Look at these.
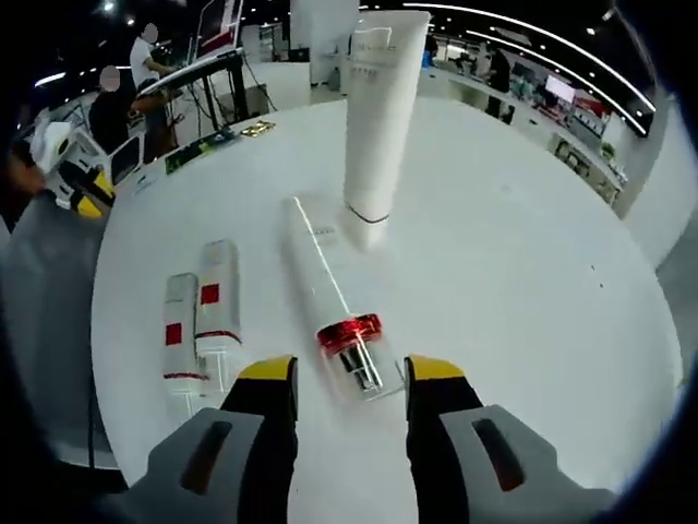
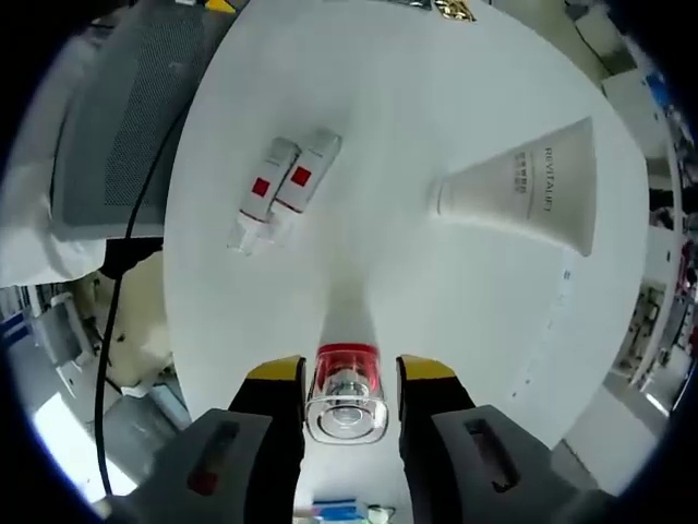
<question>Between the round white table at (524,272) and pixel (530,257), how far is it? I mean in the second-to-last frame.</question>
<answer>0.033 meters.</answer>
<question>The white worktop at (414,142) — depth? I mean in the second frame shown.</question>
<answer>0.218 meters.</answer>
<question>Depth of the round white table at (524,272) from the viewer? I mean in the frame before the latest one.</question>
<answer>0.200 meters.</answer>
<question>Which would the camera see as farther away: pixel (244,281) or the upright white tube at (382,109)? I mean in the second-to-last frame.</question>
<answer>Pixel (244,281).</answer>
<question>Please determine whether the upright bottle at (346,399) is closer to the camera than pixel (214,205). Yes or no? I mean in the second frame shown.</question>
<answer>Yes.</answer>
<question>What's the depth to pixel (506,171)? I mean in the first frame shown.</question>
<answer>0.342 meters.</answer>
